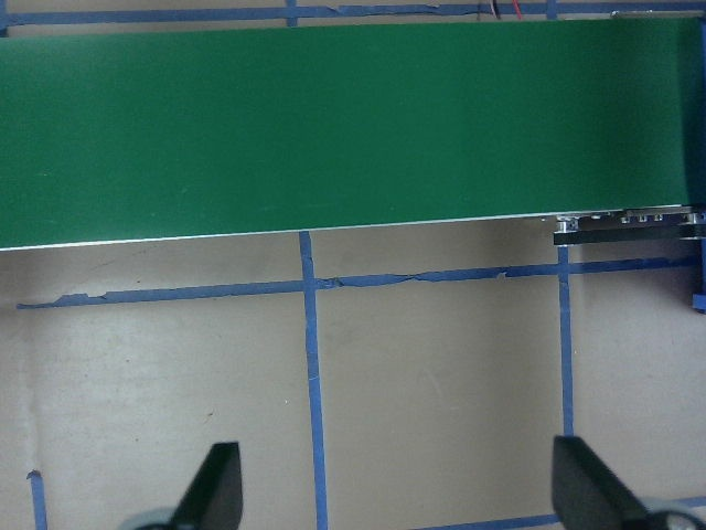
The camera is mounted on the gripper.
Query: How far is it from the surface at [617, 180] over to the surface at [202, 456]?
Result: roughly 42.1 cm
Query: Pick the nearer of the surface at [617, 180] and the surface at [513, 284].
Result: The surface at [617, 180] is nearer the lens.
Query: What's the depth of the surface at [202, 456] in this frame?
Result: Maybe 45.7 cm.
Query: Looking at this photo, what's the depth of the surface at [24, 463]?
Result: Close to 44.3 cm.
